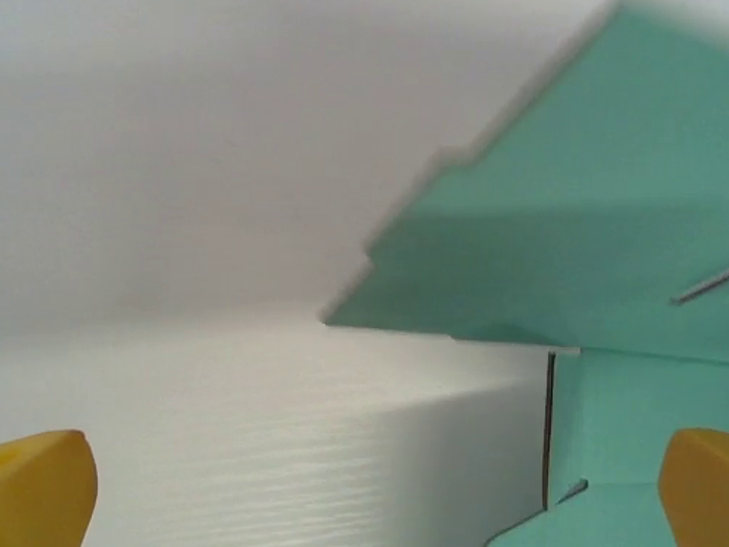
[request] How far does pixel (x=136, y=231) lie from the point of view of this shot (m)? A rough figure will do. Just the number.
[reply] 0.20
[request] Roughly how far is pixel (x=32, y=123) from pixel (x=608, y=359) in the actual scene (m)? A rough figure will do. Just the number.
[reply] 0.22
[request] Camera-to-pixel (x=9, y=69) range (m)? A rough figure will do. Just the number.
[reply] 0.20
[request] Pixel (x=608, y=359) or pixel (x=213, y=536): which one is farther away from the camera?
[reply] pixel (x=608, y=359)
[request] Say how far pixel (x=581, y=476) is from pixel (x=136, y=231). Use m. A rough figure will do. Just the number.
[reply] 0.18
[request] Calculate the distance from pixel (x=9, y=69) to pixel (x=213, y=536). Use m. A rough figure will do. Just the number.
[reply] 0.17
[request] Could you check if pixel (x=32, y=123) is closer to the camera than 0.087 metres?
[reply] No.
